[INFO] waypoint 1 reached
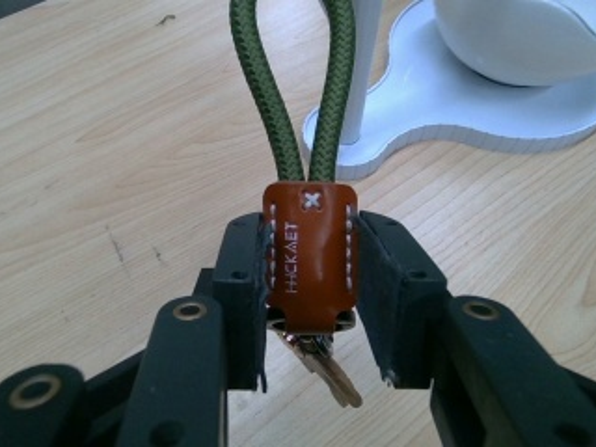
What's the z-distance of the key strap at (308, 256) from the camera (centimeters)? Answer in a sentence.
The z-distance from the camera to the key strap at (308, 256) is 9.5 cm.
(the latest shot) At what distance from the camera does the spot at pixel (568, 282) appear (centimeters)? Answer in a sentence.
The depth of the spot at pixel (568, 282) is 24.3 cm.
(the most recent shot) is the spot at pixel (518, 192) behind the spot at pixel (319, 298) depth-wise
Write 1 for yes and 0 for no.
1
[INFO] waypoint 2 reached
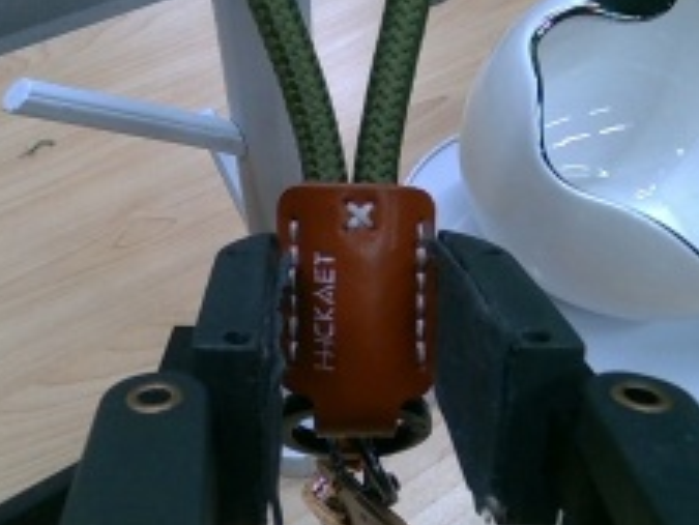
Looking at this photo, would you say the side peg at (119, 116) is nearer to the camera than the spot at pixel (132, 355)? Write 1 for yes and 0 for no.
1
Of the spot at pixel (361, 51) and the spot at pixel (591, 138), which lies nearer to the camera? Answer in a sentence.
Looking at the spot at pixel (361, 51) and the spot at pixel (591, 138), the camera sits closer to the spot at pixel (591, 138).
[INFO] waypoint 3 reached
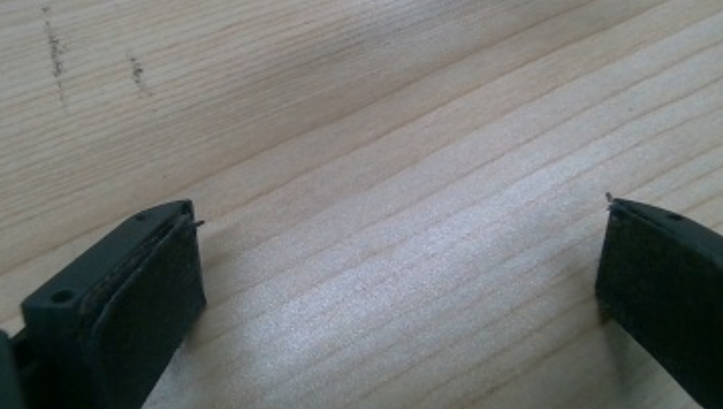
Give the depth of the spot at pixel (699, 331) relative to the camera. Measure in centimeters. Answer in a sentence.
The distance from the camera to the spot at pixel (699, 331) is 6.9 cm.
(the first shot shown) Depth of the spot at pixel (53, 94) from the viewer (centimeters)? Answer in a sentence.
The spot at pixel (53, 94) appears at a camera distance of 30.7 cm.
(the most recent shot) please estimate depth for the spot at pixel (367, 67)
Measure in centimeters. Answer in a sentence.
Along the camera's viewing axis, the spot at pixel (367, 67) is 12.3 cm out.
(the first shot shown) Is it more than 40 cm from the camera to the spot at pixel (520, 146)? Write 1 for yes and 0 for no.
0
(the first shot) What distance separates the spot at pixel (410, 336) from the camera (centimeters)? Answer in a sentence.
The estimated depth of the spot at pixel (410, 336) from the camera is 7.9 cm.
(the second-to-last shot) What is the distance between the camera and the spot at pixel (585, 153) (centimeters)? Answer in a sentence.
Looking through the camera, the spot at pixel (585, 153) is about 29.9 cm away.
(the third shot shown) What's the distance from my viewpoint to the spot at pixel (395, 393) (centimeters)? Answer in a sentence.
Along the camera's viewing axis, the spot at pixel (395, 393) is 9.0 cm out.
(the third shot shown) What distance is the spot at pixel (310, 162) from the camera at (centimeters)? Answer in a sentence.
In camera coordinates, the spot at pixel (310, 162) has a depth of 11.1 cm.
